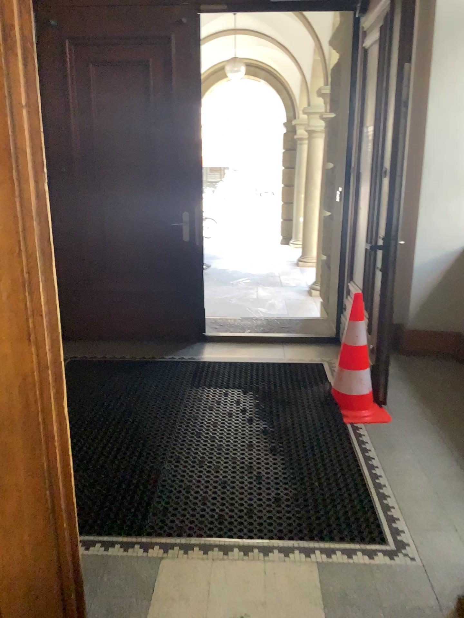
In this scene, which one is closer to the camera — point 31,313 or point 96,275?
point 31,313

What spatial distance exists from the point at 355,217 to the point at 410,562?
2.48 m

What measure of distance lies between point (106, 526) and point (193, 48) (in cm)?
339

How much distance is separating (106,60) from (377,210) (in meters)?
2.45

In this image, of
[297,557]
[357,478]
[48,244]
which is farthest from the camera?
[357,478]

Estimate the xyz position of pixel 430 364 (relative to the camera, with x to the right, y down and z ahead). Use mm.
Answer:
(1526, 478, 3949)

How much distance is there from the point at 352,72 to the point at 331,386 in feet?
7.20

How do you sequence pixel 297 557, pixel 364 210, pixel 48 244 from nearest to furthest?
pixel 48 244, pixel 297 557, pixel 364 210

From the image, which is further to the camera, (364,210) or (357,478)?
(364,210)

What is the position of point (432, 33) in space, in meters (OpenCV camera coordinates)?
(1.42, -1.89, 3.62)

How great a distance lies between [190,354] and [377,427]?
169 centimetres

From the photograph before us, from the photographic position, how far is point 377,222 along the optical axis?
3.01 metres

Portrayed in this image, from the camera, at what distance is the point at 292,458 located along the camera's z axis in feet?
8.74

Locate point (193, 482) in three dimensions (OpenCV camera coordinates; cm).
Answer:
(-18, 86, 246)

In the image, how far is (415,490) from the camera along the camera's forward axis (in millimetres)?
2389

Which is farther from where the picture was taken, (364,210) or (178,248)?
(178,248)

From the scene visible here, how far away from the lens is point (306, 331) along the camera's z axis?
15.0 ft

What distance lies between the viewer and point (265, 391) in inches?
137

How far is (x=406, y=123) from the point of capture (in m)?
2.81

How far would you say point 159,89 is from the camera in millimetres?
3996

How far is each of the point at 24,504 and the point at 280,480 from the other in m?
1.49

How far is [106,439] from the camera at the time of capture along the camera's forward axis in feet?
9.37

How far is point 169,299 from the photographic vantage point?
14.5 ft
